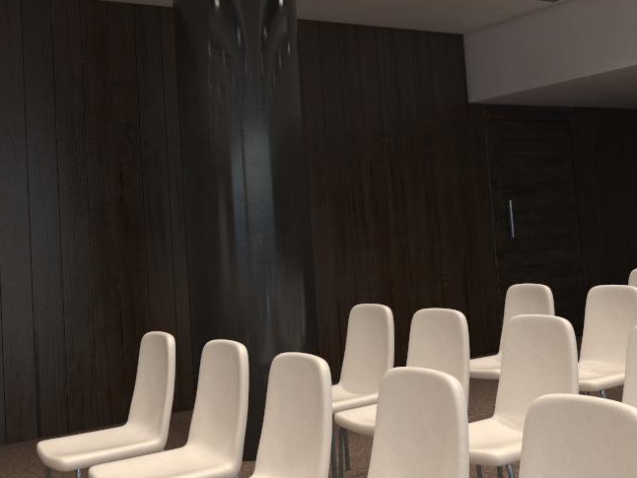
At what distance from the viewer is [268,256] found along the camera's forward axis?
5.17 meters

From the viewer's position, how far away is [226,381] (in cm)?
349

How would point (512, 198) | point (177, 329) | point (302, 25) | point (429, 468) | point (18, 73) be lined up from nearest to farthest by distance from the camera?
point (429, 468) → point (18, 73) → point (177, 329) → point (302, 25) → point (512, 198)

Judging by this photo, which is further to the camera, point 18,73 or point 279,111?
point 18,73

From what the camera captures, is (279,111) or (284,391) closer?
(284,391)

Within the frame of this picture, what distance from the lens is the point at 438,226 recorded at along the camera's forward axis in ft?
26.9

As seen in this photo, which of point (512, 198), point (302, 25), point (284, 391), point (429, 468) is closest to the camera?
point (429, 468)

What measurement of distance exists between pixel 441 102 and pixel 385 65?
28.9 inches

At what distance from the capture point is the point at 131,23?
6.57 meters

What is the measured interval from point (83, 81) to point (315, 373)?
422cm

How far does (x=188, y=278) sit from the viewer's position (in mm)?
5412

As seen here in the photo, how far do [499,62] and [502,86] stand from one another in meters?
0.23

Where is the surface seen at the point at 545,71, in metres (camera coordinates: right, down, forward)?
(2.04, -1.50, 7.62)

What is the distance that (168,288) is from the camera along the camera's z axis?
263 inches

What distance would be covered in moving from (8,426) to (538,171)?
568 cm

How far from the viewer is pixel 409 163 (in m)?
8.04

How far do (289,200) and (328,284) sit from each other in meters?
2.35

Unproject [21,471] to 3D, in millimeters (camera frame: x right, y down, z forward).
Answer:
(-1763, 1371, 5290)

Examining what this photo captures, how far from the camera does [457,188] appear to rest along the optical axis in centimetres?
836

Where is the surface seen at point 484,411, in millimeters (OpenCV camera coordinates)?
(1134, 1168, 6018)

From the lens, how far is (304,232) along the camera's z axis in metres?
5.37

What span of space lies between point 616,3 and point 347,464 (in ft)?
14.6

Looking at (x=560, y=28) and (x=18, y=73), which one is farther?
(x=560, y=28)
